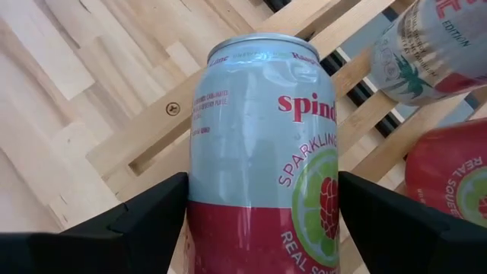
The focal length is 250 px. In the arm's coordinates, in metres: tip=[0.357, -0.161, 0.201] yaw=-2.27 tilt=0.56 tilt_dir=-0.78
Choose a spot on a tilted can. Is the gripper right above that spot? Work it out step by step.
Tilted can: pixel (266, 153)
Spot straight below the gripper: (264, 179)
Error right in the picture ≈ -0.003 m
Error up in the picture ≈ 0.009 m
Picture right, in the arm's axes = (cos(yaw), sin(yaw)) = (cos(-2.27), sin(-2.27)) = (-0.644, -0.765)
Picture up, in the arm's axes = (-sin(yaw), cos(yaw)) = (0.765, -0.644)
Move = error right * picture right + error up * picture up = -0.003 * (-0.644, -0.765) + 0.009 * (0.765, -0.644) = (0.009, -0.004) m
New position = tip + move = (0.357, -0.161) + (0.009, -0.004) = (0.366, -0.165) m
Distance to move = sqrt(0.009^2 + (-0.004)^2) = 0.010 m
Lined up (within 0.02 m)? 0.010 < 0.02, so yes
